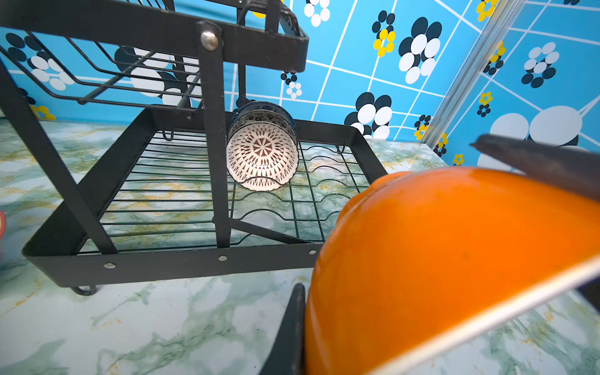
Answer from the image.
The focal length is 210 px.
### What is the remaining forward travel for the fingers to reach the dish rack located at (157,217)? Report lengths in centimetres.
Around 17.8 cm.

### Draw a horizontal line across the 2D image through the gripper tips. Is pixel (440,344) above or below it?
Below.

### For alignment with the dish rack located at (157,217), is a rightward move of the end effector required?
No.

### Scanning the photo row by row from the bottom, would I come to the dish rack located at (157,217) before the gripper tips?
No.

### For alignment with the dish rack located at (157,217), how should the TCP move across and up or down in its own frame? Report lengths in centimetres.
21.6 cm to the left, 9.4 cm down.

